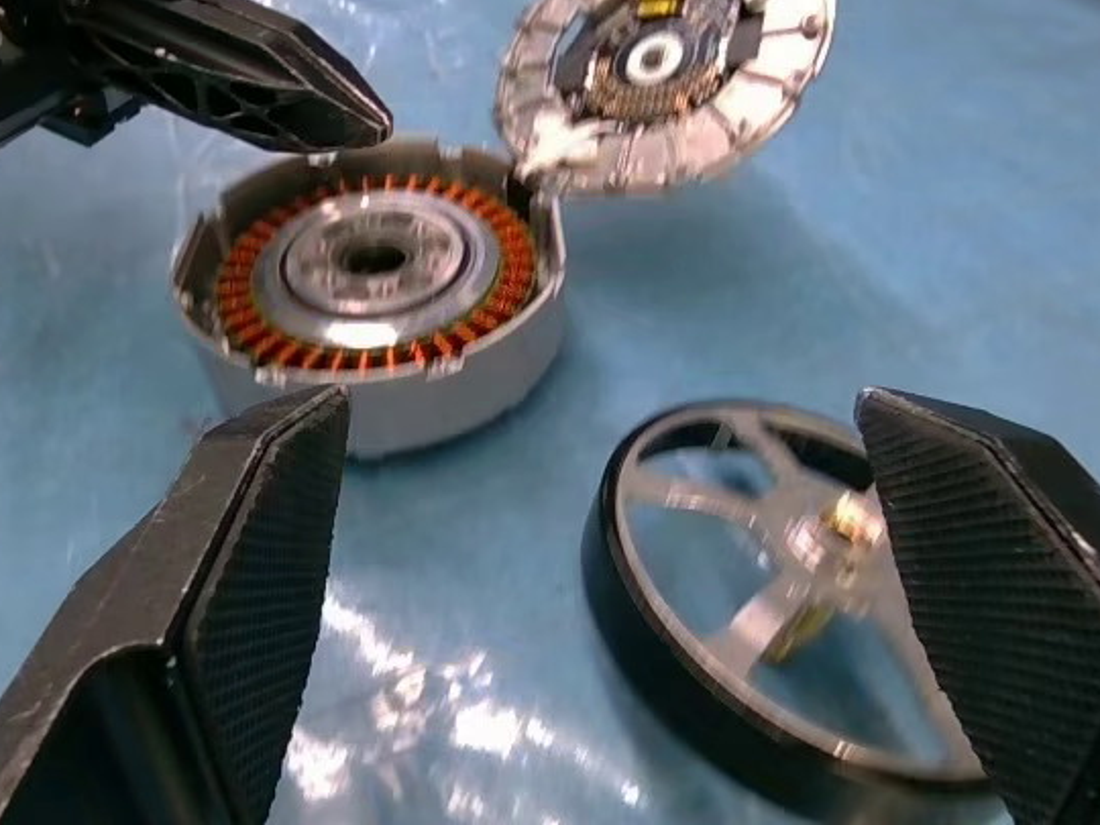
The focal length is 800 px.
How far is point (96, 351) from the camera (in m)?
0.226
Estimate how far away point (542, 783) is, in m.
0.144
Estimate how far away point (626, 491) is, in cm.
14.4
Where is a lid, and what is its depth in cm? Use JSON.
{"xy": [675, 45], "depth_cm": 21.6}
